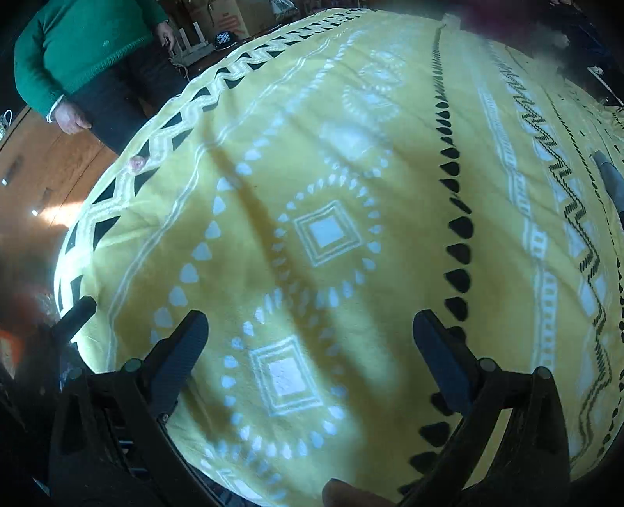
* **true distance the surface at (221, 143) to the surface at (426, 238):** 23.3 cm
* **far object the surface at (312, 305) vs the surface at (330, 211):** the surface at (330, 211)
* **which farther the surface at (221, 143) vs the surface at (135, 258):** the surface at (221, 143)
* **d(the surface at (135, 258), the surface at (193, 98)):** 33.0 cm
* **larger camera distance the surface at (426, 238) or the surface at (193, 98):** the surface at (193, 98)
* **distance from camera to the surface at (278, 403):** 12.2 cm
* **direct distance the surface at (330, 211)–the surface at (278, 403):** 13.9 cm
